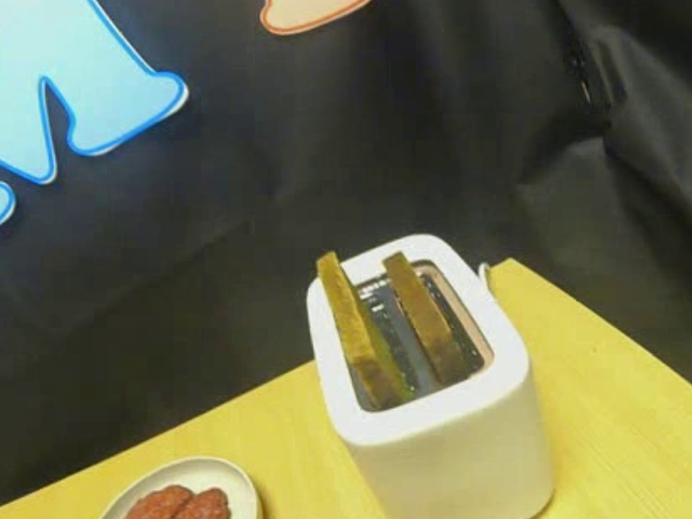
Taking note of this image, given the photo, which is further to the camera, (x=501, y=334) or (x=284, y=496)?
(x=284, y=496)

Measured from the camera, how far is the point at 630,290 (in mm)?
751

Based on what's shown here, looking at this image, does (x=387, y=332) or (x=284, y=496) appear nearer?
(x=387, y=332)

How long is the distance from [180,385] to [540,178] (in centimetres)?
62.3

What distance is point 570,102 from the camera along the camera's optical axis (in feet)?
2.388

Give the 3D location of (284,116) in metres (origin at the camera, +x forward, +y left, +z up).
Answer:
(0.639, 0.070, 0.202)

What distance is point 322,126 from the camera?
0.660 m

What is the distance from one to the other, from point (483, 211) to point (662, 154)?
11.52 inches

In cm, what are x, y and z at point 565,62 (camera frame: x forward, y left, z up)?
(70.2, -33.3, 34.3)

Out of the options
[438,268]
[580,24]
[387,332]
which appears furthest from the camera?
[580,24]

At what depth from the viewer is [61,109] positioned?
538 millimetres

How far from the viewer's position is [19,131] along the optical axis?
1.723ft

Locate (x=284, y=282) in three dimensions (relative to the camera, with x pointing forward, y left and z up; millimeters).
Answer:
(690, 80, -33)

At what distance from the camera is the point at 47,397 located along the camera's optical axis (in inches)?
24.05

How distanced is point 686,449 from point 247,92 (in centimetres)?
61.0

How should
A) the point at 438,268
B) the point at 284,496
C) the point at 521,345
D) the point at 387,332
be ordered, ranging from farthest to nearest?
1. the point at 284,496
2. the point at 438,268
3. the point at 387,332
4. the point at 521,345

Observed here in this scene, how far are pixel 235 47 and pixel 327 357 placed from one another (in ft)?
1.511

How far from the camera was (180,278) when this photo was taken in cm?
64.0

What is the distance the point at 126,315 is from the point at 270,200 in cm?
24.4

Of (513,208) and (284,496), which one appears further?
(513,208)

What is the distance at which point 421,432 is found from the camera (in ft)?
0.899

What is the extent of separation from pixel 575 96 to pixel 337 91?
1.195ft

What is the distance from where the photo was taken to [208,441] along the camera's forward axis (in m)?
0.564
